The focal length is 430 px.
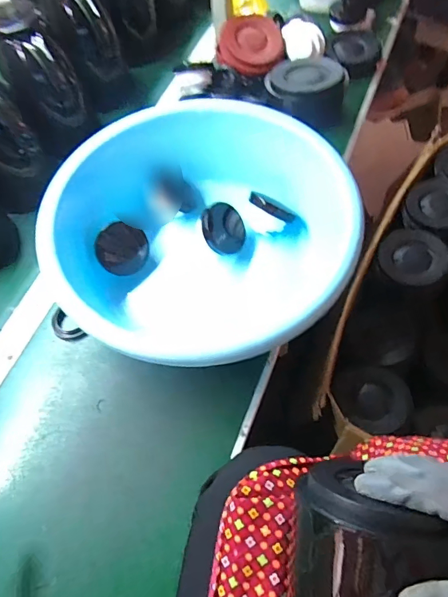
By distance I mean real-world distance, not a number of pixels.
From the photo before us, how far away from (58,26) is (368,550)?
0.78 metres

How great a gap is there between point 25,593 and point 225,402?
0.30 metres

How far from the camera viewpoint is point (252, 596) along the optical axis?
0.35 metres

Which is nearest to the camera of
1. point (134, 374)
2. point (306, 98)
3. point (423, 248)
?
point (134, 374)

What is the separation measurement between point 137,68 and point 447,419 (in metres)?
0.84

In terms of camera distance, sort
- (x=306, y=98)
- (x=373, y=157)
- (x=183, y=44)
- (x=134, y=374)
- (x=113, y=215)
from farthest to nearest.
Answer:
(x=373, y=157) > (x=183, y=44) > (x=306, y=98) > (x=113, y=215) > (x=134, y=374)

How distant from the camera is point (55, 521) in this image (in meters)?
0.49

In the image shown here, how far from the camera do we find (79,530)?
1.594ft

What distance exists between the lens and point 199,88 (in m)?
0.79

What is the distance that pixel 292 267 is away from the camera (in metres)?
0.62

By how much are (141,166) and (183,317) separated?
0.752 ft

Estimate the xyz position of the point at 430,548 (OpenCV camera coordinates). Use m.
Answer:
(0.135, 0.164, 0.277)

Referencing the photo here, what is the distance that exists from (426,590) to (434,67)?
1794 millimetres

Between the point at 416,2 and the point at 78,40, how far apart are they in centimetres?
107.3

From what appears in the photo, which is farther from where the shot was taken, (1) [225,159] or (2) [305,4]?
(2) [305,4]

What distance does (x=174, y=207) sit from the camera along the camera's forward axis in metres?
0.67

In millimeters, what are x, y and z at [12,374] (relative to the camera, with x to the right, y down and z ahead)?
(-287, 104, 583)

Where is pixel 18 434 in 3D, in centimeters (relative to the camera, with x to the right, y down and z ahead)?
(-26.1, 17.3, 54.4)

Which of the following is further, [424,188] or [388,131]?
[388,131]

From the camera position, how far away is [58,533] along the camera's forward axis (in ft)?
1.59

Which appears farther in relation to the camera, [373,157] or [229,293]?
[373,157]

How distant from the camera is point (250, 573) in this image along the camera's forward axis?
1.154 feet

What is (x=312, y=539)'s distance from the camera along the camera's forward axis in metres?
0.31
